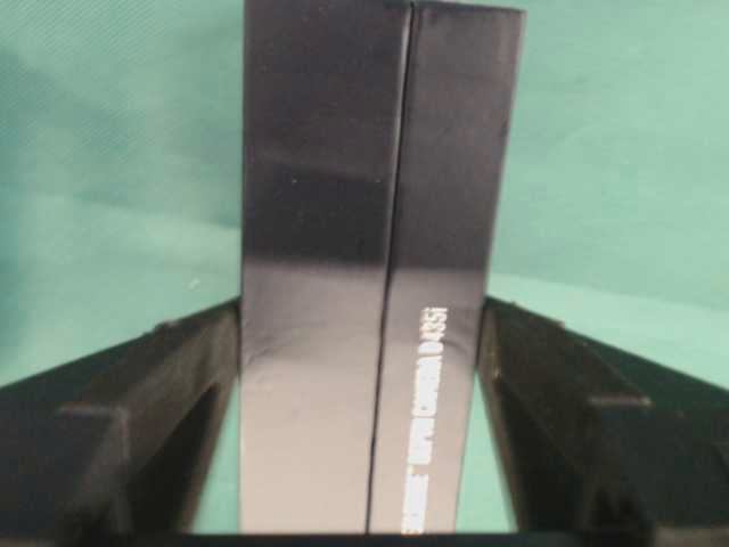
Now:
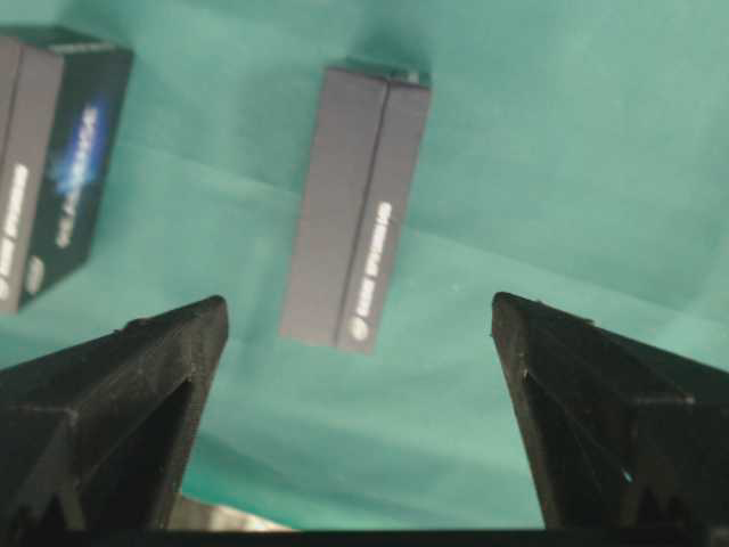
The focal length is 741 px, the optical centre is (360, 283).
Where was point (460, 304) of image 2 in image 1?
hidden
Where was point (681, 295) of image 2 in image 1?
out of view
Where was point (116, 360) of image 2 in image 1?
on the gripper
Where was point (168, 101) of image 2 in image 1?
[53, 111]
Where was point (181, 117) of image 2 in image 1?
[81, 136]
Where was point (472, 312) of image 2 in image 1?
hidden
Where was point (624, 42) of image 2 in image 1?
out of view
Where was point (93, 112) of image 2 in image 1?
out of view
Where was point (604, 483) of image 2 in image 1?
on the gripper
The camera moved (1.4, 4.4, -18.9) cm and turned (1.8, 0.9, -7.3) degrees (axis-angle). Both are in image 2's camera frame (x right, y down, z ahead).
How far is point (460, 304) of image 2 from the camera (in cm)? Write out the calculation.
Same point in image 1: hidden, so can't triangulate
Estimated depth ~ 47.1 cm
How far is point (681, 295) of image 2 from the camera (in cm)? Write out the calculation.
Same point in image 1: out of view, so can't triangulate
Estimated depth ~ 45.9 cm
